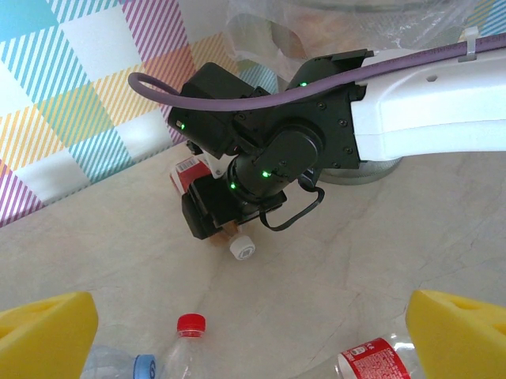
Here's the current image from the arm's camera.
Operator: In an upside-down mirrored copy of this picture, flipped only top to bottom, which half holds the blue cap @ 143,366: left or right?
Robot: Left
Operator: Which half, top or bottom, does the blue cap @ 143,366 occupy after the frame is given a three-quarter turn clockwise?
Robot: Bottom
